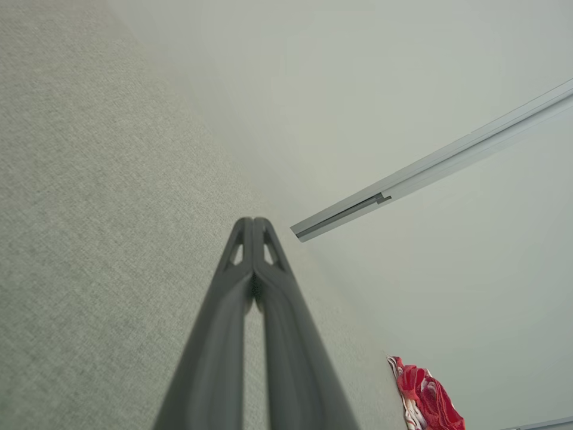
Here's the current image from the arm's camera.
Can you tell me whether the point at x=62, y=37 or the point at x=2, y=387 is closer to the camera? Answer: The point at x=2, y=387.
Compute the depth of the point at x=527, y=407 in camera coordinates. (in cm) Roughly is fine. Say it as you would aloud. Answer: Ninety-nine centimetres.
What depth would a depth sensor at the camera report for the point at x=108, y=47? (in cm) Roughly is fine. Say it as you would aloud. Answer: Twenty-eight centimetres.
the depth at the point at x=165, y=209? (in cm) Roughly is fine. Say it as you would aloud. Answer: Twenty-three centimetres.
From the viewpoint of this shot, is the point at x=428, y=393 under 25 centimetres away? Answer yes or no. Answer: No.
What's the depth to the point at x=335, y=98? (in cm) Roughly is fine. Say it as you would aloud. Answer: Sixty-three centimetres.
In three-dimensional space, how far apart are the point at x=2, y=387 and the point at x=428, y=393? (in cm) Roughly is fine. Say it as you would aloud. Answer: Sixty-two centimetres.
